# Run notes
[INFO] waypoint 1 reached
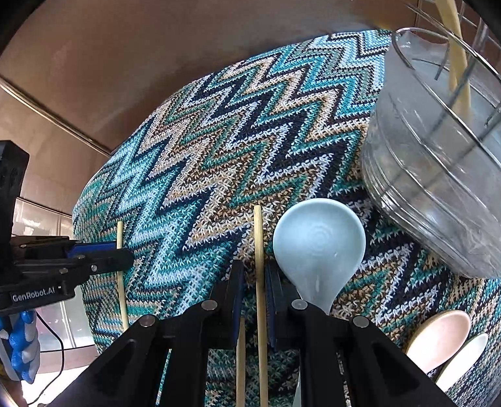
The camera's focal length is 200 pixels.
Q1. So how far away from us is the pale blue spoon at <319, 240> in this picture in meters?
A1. The camera depth at the pale blue spoon at <319, 240> is 0.099 m.

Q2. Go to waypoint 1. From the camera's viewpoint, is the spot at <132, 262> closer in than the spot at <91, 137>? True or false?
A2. true

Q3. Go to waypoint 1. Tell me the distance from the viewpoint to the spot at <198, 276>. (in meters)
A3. The range from the camera to the spot at <198, 276> is 0.127 m.

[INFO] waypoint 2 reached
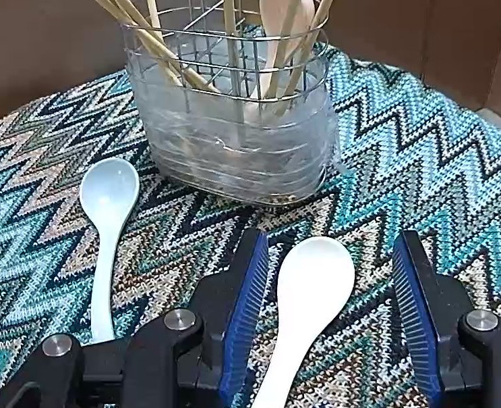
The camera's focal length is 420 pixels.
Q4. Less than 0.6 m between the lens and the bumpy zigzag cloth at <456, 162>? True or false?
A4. true

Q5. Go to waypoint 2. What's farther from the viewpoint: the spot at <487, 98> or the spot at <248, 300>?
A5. Between the spot at <487, 98> and the spot at <248, 300>, the one lying at greater depth is the spot at <487, 98>.

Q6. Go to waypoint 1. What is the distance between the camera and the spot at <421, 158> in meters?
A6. The range from the camera to the spot at <421, 158> is 0.051 m.

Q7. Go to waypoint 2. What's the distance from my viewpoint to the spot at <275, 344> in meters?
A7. In camera coordinates, the spot at <275, 344> has a depth of 0.218 m.

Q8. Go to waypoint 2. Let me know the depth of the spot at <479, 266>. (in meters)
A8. From the lens, the spot at <479, 266> is about 0.243 m away.

